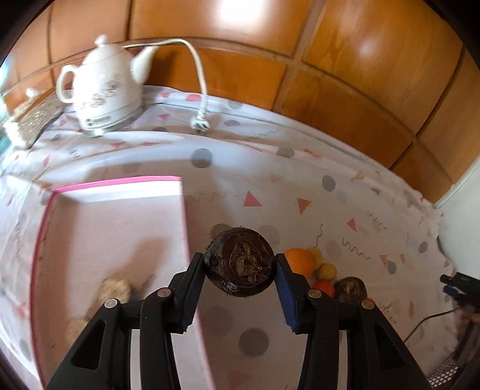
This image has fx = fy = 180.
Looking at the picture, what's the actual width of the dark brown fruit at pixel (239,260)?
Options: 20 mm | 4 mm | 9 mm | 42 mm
42 mm
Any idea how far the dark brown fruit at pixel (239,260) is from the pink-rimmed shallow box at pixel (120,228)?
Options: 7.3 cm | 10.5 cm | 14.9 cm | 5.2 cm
14.9 cm
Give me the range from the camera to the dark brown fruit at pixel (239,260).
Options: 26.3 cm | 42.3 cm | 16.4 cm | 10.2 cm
10.2 cm
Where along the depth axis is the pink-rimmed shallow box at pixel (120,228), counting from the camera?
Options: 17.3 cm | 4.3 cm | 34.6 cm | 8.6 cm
17.3 cm
